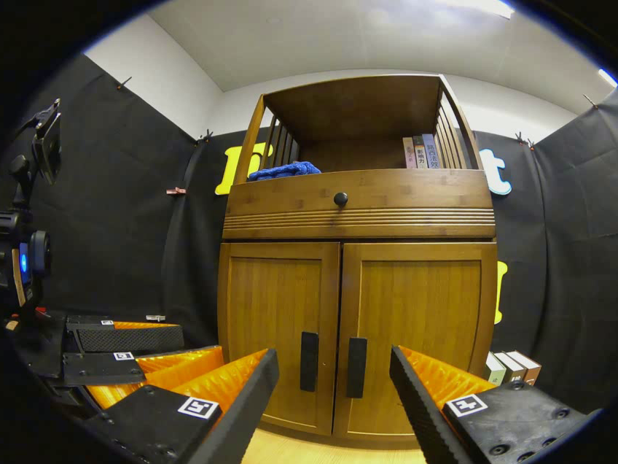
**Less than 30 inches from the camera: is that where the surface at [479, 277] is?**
Yes

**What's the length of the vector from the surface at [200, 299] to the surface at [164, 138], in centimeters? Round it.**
95

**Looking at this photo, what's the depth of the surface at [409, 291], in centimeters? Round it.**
34

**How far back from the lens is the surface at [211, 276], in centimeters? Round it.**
94

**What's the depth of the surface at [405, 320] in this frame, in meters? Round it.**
0.33

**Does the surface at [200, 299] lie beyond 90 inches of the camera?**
No

